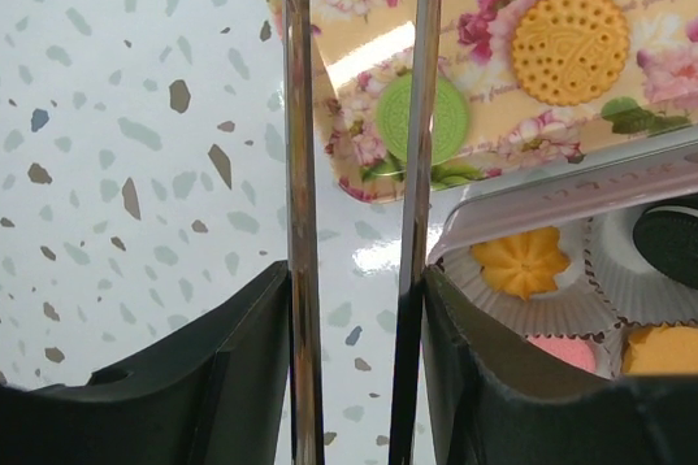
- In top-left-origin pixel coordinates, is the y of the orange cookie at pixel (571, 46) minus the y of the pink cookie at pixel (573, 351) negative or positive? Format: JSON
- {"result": "negative"}
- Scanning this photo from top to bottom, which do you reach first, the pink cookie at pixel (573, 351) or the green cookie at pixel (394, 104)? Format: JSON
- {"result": "the green cookie"}
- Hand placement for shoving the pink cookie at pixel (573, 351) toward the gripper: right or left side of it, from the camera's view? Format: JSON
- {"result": "right"}
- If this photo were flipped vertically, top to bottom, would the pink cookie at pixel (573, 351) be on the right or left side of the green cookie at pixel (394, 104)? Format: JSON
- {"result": "right"}
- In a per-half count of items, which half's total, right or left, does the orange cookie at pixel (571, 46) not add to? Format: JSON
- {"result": "left"}
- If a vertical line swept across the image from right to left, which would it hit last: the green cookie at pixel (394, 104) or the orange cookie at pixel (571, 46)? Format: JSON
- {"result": "the green cookie"}
